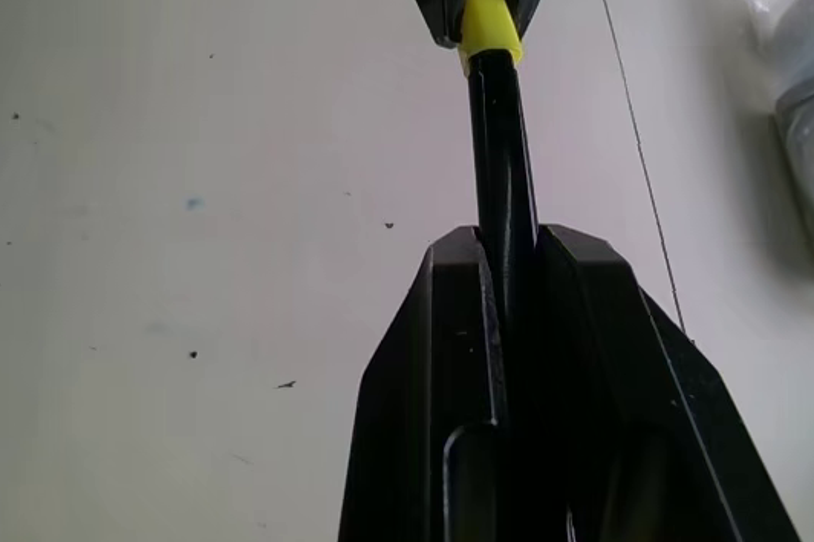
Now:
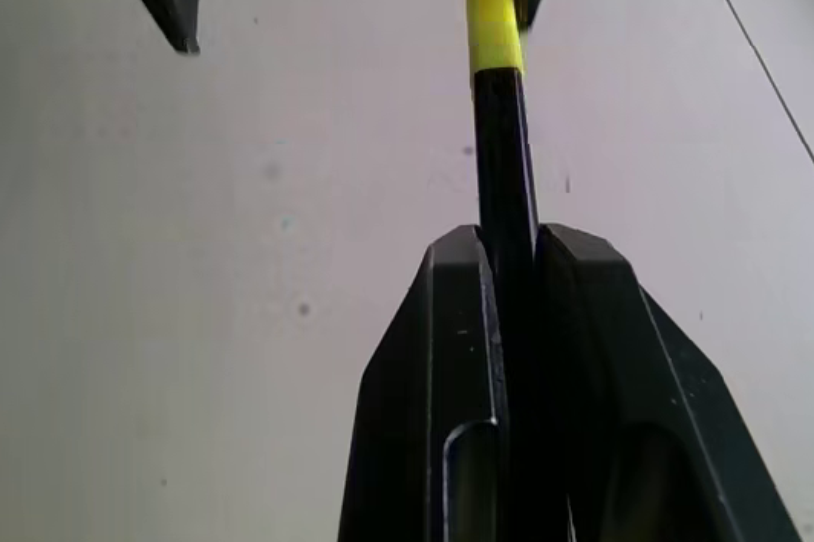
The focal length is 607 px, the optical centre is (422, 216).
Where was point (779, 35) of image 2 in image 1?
[671, 187]
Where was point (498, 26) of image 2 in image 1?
moved
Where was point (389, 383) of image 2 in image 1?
on the gripper
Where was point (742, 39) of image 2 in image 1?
[642, 182]
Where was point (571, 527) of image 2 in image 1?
on the gripper
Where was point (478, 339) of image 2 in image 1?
on the gripper
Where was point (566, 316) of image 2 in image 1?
on the gripper
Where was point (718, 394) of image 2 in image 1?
on the gripper
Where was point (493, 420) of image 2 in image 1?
on the gripper
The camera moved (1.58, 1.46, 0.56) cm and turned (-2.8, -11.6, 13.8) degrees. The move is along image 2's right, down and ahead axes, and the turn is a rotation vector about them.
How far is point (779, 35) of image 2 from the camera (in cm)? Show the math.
Same point in image 1: (671, 187)
Lens distortion: small
Without the rotation = (671, 187) rotated by (2.8, 11.6, -13.8) degrees = (811, 71)
Parallax in y = 71 - 35 = 36 px
Pixels from centre = 71 - 216 = -145 px
Depth = (focal length · move down - pixels from centre · move ahead) / parallax = (607 · 1.46 - (-145) · 0.56) / 36 = (886.22 - (-81.2)) / 36 = 967.42 / 36 = 26.9 cm
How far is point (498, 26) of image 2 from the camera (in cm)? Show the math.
Same point in image 1: it moved, so can't triangulate
Depth ≈ 10.8 cm
